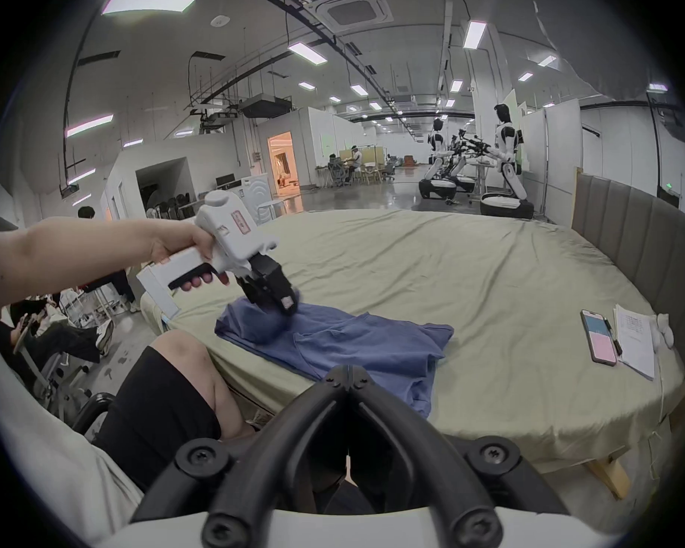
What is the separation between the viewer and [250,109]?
5170 millimetres

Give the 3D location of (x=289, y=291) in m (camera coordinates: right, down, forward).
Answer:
(-0.088, 0.028, 0.342)

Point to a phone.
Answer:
(599, 337)

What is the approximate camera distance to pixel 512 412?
0.614 feet

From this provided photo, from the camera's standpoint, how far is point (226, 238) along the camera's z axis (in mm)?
276

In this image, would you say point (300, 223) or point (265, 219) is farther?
point (265, 219)

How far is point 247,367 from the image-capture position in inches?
13.19

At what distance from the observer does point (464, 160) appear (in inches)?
156.29

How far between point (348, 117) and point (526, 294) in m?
9.262

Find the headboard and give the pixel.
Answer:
[639, 240]

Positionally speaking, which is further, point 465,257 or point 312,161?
point 312,161

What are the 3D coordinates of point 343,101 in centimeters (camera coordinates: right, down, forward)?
(-0.4, -691.8, 673.9)

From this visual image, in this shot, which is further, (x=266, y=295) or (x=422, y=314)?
(x=422, y=314)

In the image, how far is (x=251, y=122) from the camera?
638.6 cm

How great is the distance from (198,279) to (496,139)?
3.157 m

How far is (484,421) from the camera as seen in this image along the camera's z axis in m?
0.193

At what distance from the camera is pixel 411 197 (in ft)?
13.624

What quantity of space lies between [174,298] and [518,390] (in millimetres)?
930

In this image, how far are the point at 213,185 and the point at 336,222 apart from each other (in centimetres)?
725.2
